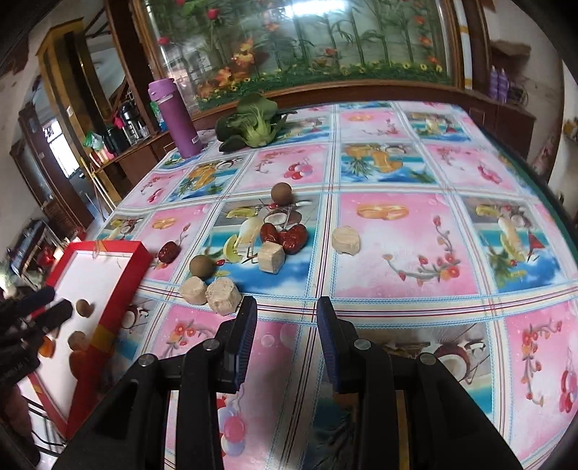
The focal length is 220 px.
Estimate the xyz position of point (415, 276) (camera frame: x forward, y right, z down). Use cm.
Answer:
(14.7, 9.7, 2.4)

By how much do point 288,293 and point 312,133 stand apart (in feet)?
1.060

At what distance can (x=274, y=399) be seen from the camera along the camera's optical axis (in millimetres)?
113

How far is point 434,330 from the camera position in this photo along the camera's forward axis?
0.116 metres

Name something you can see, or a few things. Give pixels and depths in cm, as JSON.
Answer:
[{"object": "patterned tablecloth", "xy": [408, 253], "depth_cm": 16.2}]

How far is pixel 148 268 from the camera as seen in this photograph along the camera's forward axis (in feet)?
0.739

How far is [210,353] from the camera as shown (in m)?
0.069

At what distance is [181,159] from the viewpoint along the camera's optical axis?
1.572 feet

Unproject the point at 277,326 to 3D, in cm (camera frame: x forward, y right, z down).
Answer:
(14.9, -0.7, 5.7)

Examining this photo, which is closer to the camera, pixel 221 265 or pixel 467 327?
pixel 467 327

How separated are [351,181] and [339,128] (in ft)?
0.627

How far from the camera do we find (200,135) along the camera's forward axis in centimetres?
57.8

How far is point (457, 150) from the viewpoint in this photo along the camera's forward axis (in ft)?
0.829

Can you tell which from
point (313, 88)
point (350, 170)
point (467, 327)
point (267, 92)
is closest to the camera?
point (467, 327)

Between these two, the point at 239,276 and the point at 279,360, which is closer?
the point at 279,360

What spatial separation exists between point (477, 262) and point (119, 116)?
2.103 meters

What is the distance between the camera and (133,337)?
16.3 centimetres

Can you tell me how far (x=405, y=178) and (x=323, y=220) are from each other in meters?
0.120
